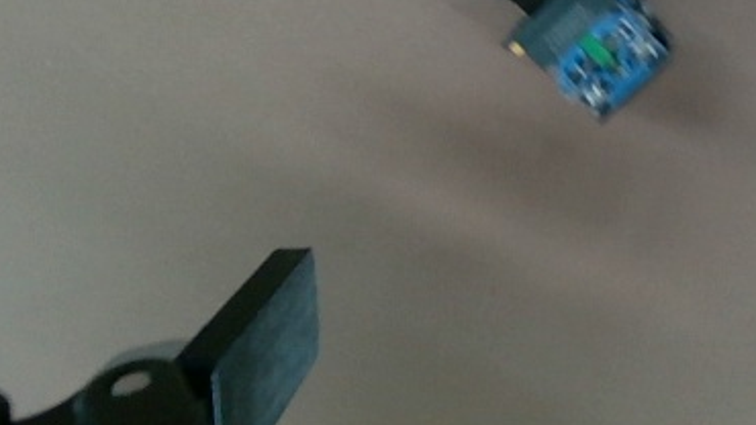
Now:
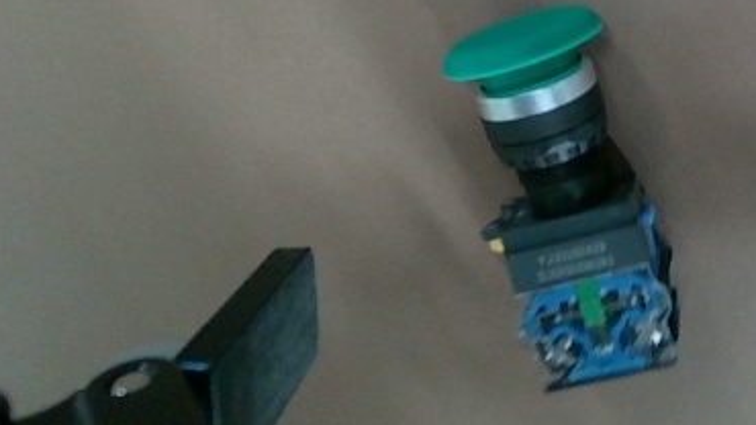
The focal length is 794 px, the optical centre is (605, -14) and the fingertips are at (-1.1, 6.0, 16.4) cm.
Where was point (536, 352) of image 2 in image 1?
[581, 103]
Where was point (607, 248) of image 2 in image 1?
[583, 6]
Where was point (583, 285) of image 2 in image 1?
[582, 39]
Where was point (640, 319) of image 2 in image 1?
[633, 41]
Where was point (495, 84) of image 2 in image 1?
out of view
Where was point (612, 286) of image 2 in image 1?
[601, 28]
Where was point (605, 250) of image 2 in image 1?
[583, 8]
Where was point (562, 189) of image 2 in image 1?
out of view
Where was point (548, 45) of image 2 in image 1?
out of view
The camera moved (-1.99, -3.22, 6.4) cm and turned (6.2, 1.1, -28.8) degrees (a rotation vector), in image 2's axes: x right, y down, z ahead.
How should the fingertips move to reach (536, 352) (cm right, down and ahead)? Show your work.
In image 1: (581, 103)
Lens distortion: small
Without the rotation = (581, 103) rotated by (-6.2, -1.1, 28.8) degrees = (490, 158)
Disparity in y = 158 - 352 = -194 px
Pixels from centre = 158 - (-14) = 172 px
Depth = (focal length · move down - pixels from centre · move ahead) / disparity = (794 · (-3.22) - 172 · 6.4) / (-194) = (-2556.68 - 1100.8) / (-194) = -3657.48 / (-194) = 18.9 cm
Right of the camera = (x - centre x) · depth / focal length = (536 - 605) · 18.9 / 794 = -1.6 cm
Down from the camera = (y - centre y) · depth / focal length = (352 - (-14)) · 18.9 / 794 = 8.7 cm
From the fingertips = (right, down, depth) - fingertips = (-1.6, 8.7, 18.9) - (-1.1, 6.0, 16.4) = (-0.5, 2.7, 2.5) cm
Between the fingers? no
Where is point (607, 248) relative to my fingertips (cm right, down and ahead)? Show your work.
In image 1: (583, 6)
Lens distortion: small
Without the rotation = (583, 6) rotated by (-6.2, -1.1, 28.8) degrees = (540, 72)
Disparity in y = 72 - 248 = -176 px
Pixels from centre = 72 - (-14) = 86 px
Depth = (focal length · move down - pixels from centre · move ahead) / disparity = (794 · (-3.22) - 86 · 6.4) / (-176) = (-2556.68 - 550.4) / (-176) = -3107.08 / (-176) = 17.7 cm
Right of the camera = (x - centre x) · depth / focal length = (607 - 605) · 17.7 / 794 = 0.0 cm
Down from the camera = (y - centre y) · depth / focal length = (248 - (-14)) · 17.7 / 794 = 5.8 cm
From the fingertips = (right, down, depth) - fingertips = (0.0, 5.8, 17.7) - (-1.1, 6.0, 16.4) = (1.1, -0.2, 1.3) cm
Between the fingers? maybe
